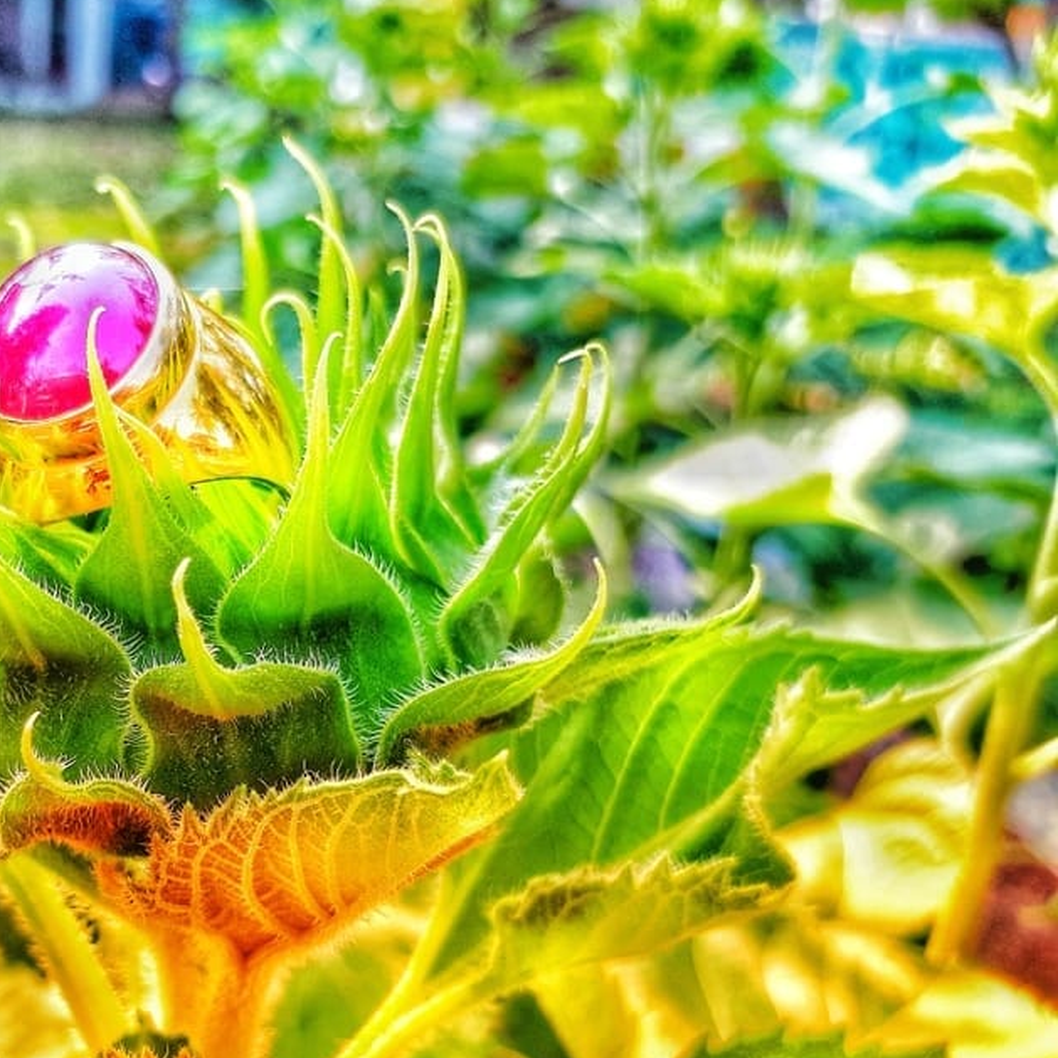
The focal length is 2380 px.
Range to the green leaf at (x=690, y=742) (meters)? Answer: 0.229 meters
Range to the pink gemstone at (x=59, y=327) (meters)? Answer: 0.185 meters
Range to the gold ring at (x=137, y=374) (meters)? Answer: 0.185 meters
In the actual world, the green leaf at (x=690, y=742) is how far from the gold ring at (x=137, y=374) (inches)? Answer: 2.9 inches
